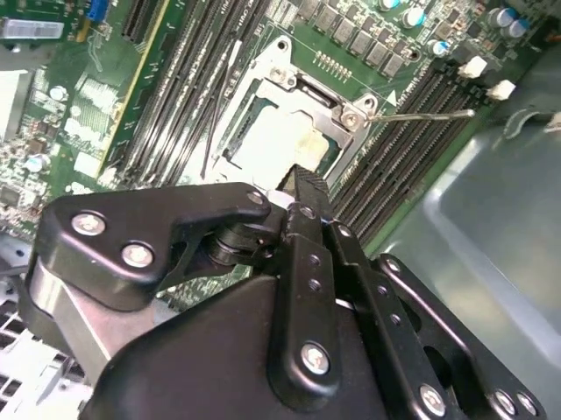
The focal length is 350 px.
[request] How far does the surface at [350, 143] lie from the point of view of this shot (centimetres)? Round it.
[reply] 20 cm
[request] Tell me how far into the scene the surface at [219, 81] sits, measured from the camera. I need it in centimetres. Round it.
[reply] 19 cm
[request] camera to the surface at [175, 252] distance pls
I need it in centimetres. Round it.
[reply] 10 cm
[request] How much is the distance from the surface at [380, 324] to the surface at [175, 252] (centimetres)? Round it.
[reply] 6 cm
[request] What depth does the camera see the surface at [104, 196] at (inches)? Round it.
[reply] 3 in
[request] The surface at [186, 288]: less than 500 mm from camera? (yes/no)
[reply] Yes
